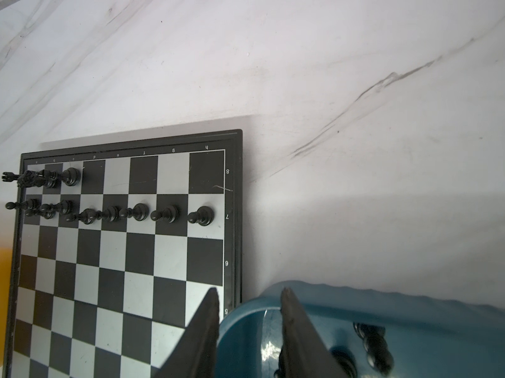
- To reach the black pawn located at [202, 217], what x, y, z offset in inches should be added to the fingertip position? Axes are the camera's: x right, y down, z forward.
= (-1.4, -0.9, 3.0)
